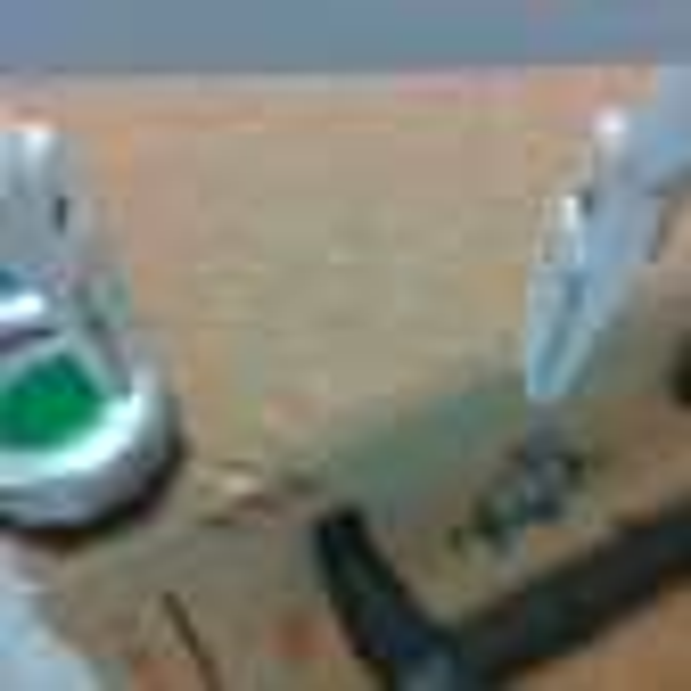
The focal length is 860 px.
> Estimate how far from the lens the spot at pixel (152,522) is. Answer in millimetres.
About 300 millimetres from the camera.
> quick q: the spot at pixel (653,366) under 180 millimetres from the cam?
no
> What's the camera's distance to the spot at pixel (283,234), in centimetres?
40.1 centimetres or so.
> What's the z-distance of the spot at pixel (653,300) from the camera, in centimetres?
Its depth is about 36.7 centimetres.
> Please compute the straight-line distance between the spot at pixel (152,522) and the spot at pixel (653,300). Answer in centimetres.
The distance is about 22.2 centimetres.
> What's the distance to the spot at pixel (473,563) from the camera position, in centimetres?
Looks like 42.4 centimetres.
